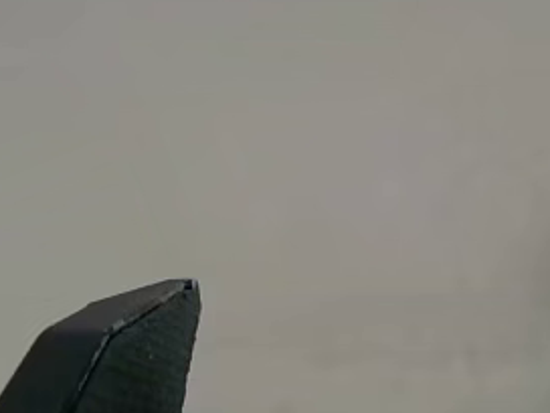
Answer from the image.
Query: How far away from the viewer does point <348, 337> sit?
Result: Approximately 22.5 centimeters.
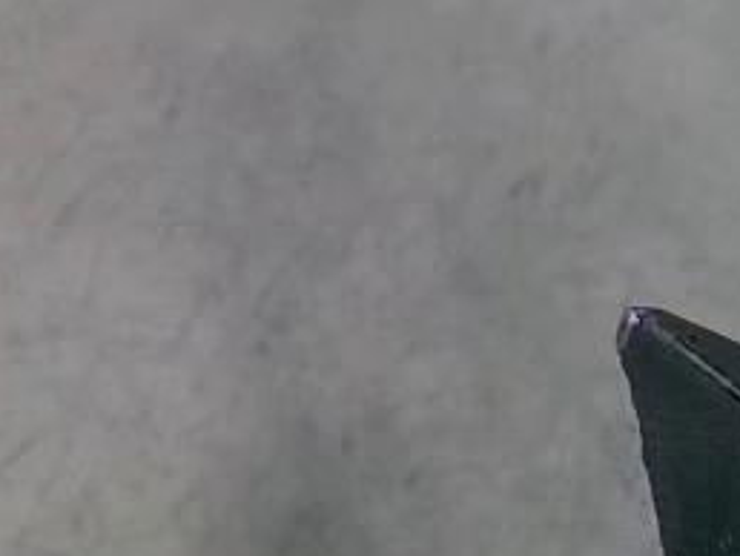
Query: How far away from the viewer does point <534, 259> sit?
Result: Approximately 17.9 centimeters.
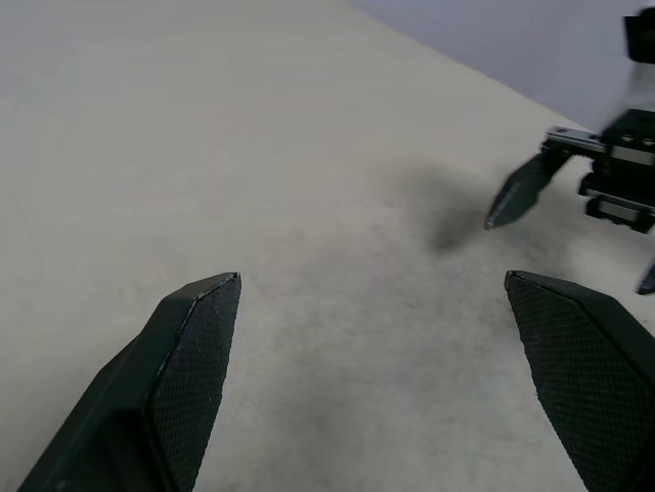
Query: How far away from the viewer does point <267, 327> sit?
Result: Approximately 17.3 centimeters.
